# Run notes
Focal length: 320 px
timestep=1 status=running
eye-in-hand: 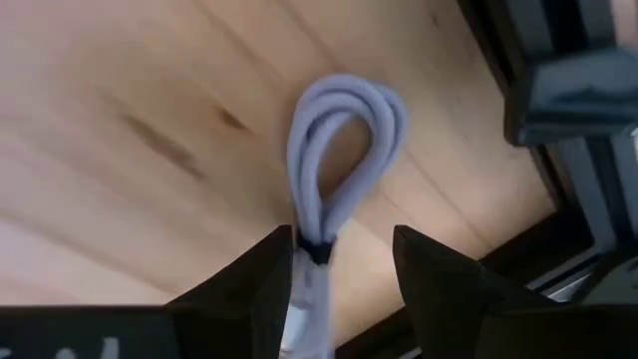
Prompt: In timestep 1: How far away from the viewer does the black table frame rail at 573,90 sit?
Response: 7.0 centimeters

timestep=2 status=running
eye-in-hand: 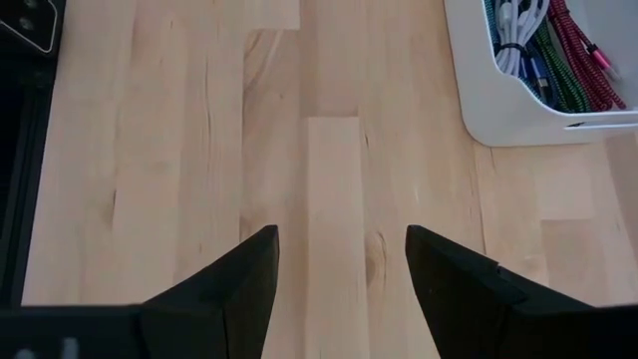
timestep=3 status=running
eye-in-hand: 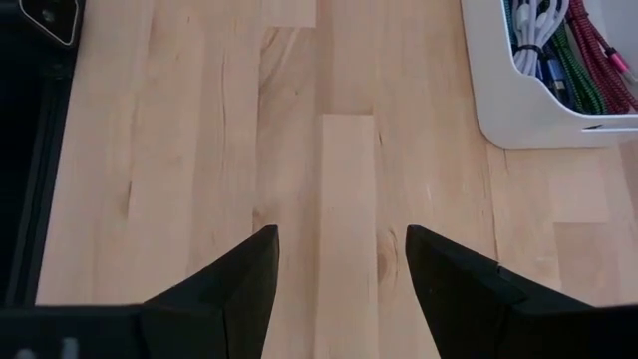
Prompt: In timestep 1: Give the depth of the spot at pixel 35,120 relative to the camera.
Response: 8.3 centimeters

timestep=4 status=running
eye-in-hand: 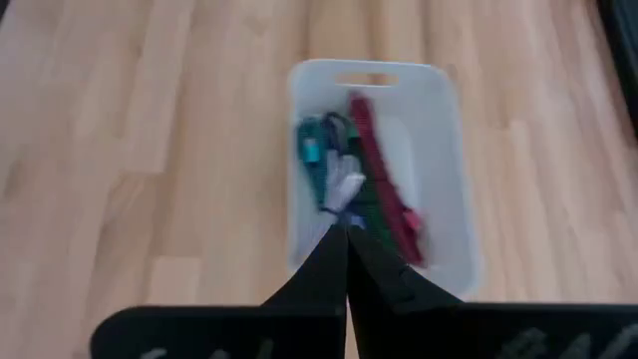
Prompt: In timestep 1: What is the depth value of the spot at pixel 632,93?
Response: 7.0 centimeters

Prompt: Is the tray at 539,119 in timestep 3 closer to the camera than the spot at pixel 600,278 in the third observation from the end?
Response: yes

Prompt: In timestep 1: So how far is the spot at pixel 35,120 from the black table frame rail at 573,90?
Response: 13.0 centimeters

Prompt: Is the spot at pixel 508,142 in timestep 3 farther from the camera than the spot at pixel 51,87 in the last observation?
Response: no

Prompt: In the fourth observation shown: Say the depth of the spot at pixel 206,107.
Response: 34.1 centimeters

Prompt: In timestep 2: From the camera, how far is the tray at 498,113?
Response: 21.9 centimeters

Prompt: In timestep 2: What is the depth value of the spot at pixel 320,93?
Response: 25.9 centimeters

